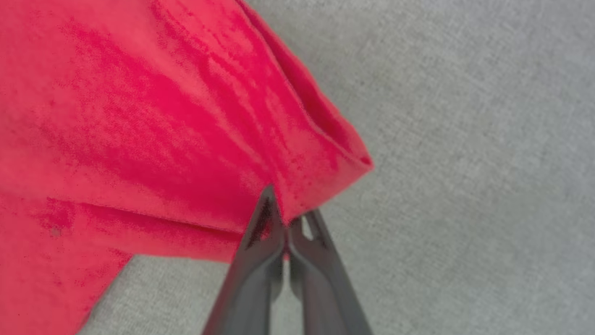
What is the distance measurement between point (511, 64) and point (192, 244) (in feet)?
0.55

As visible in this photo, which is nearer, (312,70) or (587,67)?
(312,70)

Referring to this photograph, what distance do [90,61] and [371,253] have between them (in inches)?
5.68

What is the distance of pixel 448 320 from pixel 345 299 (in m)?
0.14

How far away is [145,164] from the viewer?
141 millimetres

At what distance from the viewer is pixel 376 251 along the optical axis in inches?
6.49

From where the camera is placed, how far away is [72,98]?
5.34 inches

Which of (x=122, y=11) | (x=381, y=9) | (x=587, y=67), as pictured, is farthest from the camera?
(x=587, y=67)

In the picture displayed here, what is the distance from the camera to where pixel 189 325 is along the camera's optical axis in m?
0.16

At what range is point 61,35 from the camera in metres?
0.13

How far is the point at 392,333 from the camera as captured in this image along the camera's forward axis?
0.17 m

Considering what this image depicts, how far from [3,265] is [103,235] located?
4.5 cm

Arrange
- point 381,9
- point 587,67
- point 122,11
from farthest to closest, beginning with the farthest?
point 587,67
point 381,9
point 122,11

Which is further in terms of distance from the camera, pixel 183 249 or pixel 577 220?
pixel 577 220

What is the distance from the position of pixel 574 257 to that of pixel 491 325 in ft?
0.18

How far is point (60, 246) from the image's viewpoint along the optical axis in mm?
143

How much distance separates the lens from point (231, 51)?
13.2 cm

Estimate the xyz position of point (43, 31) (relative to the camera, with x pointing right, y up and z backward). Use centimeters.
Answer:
(-9.9, 5.3, -13.2)

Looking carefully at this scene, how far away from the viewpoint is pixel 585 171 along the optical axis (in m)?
0.18

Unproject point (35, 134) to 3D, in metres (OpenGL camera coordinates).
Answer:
(-0.104, 0.013, -0.135)

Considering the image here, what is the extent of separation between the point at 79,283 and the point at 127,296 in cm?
2.1

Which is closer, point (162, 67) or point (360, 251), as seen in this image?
point (162, 67)

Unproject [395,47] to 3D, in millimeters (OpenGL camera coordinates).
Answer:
(43, 53, -157)
